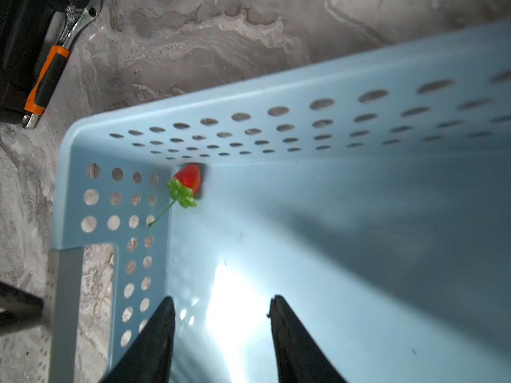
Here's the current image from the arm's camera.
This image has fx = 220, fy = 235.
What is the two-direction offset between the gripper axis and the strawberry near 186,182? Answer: left by 31 mm, up by 22 mm
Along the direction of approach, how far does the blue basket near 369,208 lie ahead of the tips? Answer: roughly 43 mm
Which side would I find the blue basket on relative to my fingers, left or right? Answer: right
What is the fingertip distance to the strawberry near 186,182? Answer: roughly 88 mm
